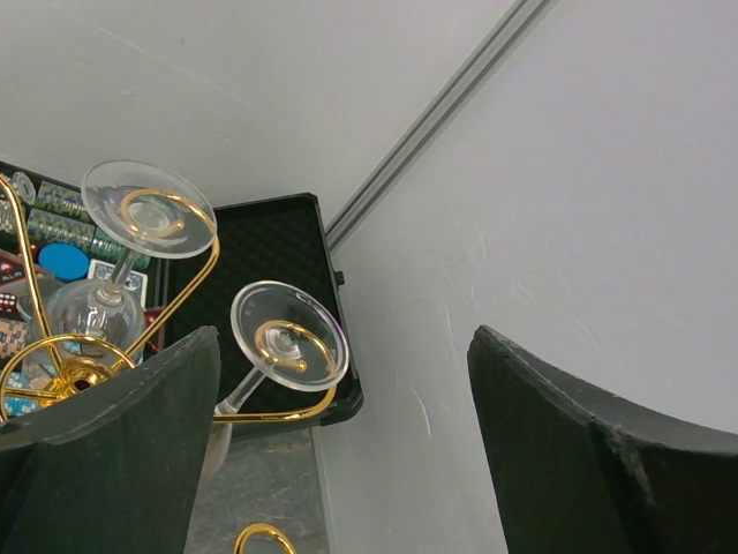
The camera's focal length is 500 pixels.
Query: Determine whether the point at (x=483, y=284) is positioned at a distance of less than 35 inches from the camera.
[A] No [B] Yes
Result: B
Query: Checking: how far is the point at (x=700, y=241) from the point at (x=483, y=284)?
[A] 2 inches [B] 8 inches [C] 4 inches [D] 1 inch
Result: B
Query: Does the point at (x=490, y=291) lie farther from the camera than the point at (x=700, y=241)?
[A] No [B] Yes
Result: B
